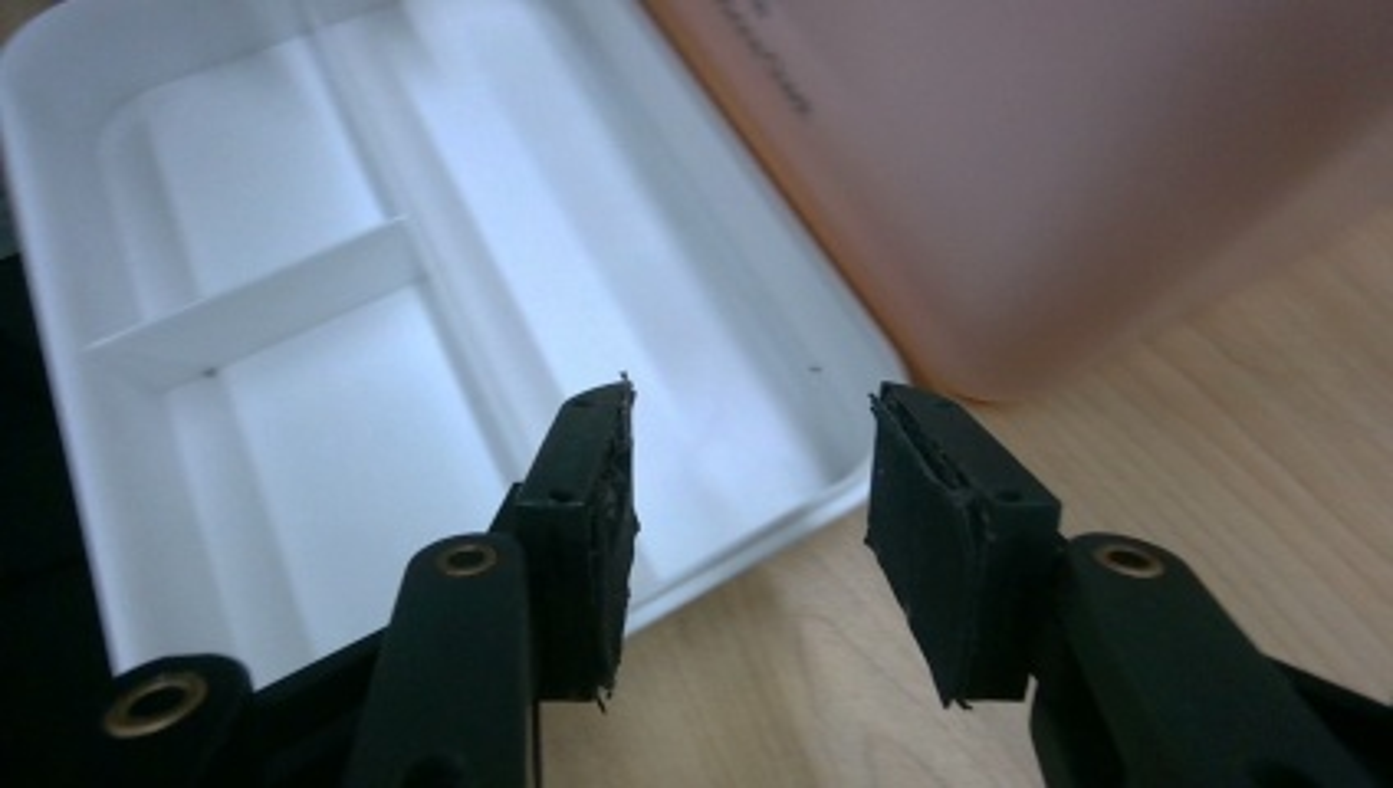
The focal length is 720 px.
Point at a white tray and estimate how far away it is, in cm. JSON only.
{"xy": [392, 215], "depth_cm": 19.8}
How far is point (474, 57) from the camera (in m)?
0.22
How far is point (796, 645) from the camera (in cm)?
15.6
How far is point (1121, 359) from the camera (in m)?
0.18
